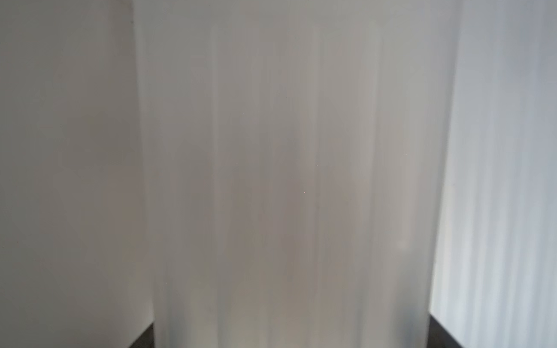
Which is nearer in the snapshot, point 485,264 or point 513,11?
point 513,11

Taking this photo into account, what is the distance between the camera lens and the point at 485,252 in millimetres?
136

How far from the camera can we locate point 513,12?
0.111 m

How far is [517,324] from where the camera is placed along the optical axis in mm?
146

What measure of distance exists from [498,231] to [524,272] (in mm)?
27

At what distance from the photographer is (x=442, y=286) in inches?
5.52

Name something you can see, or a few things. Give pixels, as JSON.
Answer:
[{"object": "frosted pencil case", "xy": [290, 158]}]

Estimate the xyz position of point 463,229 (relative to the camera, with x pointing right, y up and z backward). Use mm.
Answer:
(88, -25, -133)

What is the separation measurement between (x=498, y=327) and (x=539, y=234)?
0.049 meters

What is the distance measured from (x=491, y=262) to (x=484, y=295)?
1.7 cm

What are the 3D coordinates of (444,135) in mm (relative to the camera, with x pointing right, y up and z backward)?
(71, 16, -119)

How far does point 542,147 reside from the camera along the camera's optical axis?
0.125 m

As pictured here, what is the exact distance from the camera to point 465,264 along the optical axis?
0.138 m

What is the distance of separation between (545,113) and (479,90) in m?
0.035

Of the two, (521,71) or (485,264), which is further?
(485,264)

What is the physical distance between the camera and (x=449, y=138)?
0.120m

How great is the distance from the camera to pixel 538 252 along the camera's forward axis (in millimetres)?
137
